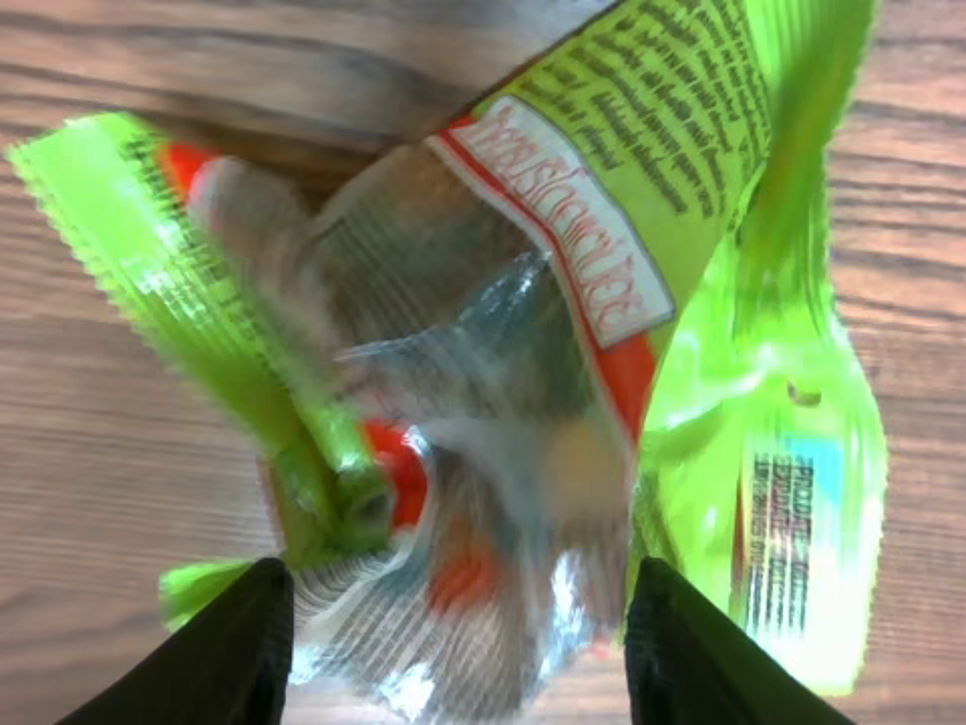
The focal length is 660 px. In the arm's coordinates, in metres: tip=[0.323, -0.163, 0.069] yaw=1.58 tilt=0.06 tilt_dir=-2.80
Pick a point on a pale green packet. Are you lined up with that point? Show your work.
Pale green packet: pixel (763, 446)
Going straight down, the gripper lands at: (448, 526)
Error right in the picture ≈ 0.066 m
Error up in the picture ≈ -0.002 m
Picture right, in the arm's axes = (cos(yaw), sin(yaw)) = (cos(1.58), sin(1.58)) = (-0.009, 1.000)
Picture up, in the arm's axes = (-sin(yaw), cos(yaw)) = (-1.000, -0.009)
Move = error right * picture right + error up * picture up = 0.066 * (-0.009, 1.000) + (-0.002) * (-1.000, -0.009) = (0.001, 0.066) m
Goal = tip + move = (0.323, -0.163) + (0.001, 0.066) = (0.324, -0.097) m
Length of the move = sqrt(0.001^2 + 0.066^2) = 0.066 m
Lined up (within 0.02 m)? 0.066 >= 0.02, so no
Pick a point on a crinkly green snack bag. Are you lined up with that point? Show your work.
Crinkly green snack bag: pixel (522, 355)
Going straight down, the gripper lands at: (448, 526)
Error right in the picture ≈ 0.011 m
Error up in the picture ≈ 0.030 m
Picture right, in the arm's axes = (cos(yaw), sin(yaw)) = (cos(1.58), sin(1.58)) = (-0.009, 1.000)
Picture up, in the arm's axes = (-sin(yaw), cos(yaw)) = (-1.000, -0.009)
Move = error right * picture right + error up * picture up = 0.011 * (-0.009, 1.000) + 0.030 * (-1.000, -0.009) = (-0.030, 0.011) m
Goal = tip + move = (0.323, -0.163) + (-0.030, 0.011) = (0.293, -0.152) m
Length of the move = sqrt((-0.030)^2 + 0.011^2) = 0.032 m
Lined up (within 0.02 m)? 0.032 >= 0.02, so no
